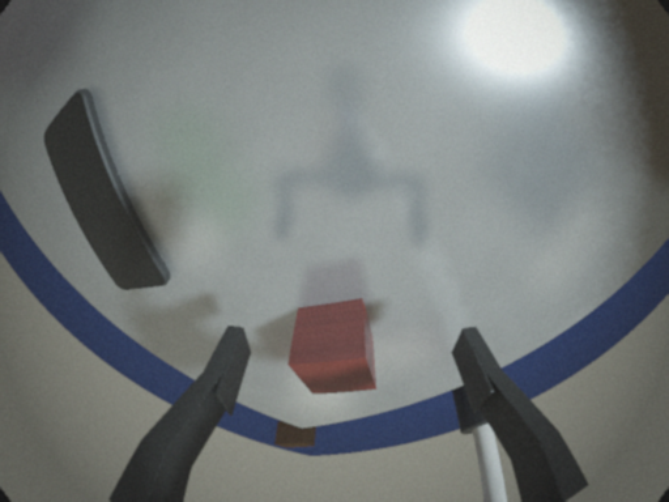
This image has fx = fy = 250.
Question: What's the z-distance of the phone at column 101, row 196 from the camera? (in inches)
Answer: 4.7 inches

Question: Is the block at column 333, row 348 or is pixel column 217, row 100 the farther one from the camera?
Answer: the block at column 333, row 348

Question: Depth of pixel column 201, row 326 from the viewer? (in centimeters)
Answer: 20.1 centimeters

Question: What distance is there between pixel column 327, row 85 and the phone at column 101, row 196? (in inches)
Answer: 6.3 inches

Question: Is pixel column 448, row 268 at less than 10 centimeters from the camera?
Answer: no

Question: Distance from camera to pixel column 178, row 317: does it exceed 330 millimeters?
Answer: no

